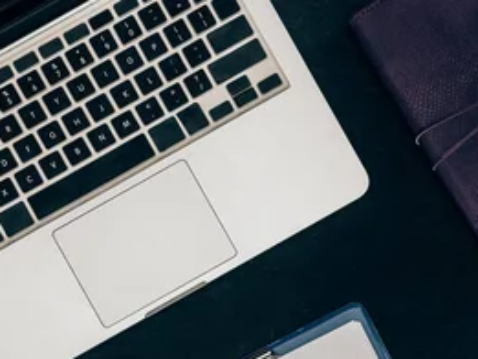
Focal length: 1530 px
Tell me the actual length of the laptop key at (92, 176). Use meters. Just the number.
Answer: 0.090
